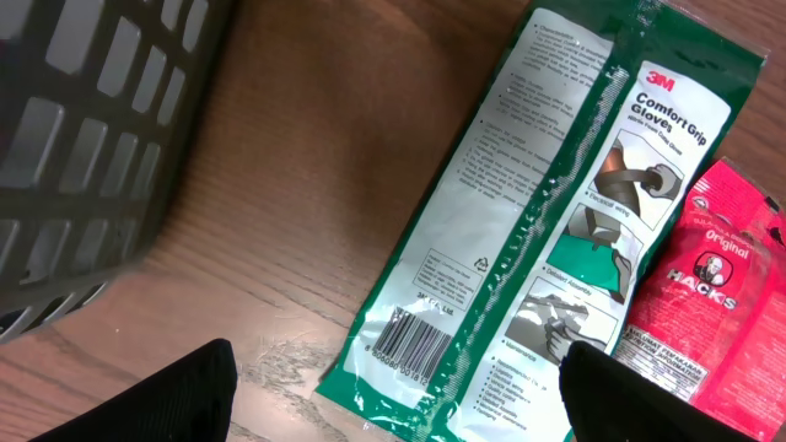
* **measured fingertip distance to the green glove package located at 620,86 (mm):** 216
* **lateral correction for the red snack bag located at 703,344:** right
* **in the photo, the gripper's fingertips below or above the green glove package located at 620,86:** below
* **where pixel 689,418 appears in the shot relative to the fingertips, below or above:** below
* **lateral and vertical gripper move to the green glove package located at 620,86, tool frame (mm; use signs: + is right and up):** [130, 42]
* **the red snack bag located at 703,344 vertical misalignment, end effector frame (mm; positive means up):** -79
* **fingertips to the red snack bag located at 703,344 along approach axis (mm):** 90
